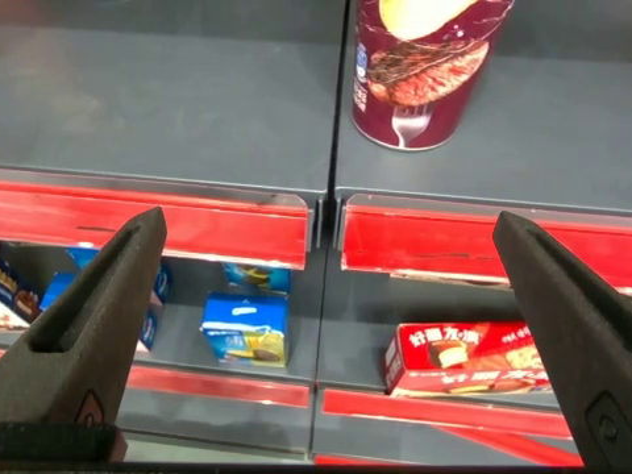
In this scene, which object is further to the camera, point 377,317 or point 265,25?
point 377,317

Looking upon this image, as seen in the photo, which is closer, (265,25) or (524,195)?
(524,195)

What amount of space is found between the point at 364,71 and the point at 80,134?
0.17 meters

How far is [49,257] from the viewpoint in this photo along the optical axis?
64.9cm

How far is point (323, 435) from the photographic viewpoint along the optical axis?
84.3 cm

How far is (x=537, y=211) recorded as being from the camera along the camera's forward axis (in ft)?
0.75

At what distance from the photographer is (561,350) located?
94 mm

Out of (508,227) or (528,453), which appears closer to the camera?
(508,227)

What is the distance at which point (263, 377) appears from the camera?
569 mm

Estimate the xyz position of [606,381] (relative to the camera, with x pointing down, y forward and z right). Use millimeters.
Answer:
(26, 79, 53)

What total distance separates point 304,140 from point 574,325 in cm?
19.3

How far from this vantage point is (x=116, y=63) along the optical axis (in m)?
0.29

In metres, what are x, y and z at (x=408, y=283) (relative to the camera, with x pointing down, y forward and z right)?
(0.069, 0.640, 0.136)

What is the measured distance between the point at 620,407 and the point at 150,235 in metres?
0.10

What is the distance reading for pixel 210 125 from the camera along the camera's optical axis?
262 mm

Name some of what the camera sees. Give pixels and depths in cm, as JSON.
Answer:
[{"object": "maroon cylindrical crisp can", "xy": [418, 73], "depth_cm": 21.0}, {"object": "red carton", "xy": [470, 356], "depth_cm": 47.8}]

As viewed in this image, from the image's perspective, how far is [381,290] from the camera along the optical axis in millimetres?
636

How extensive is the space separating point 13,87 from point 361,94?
0.24m
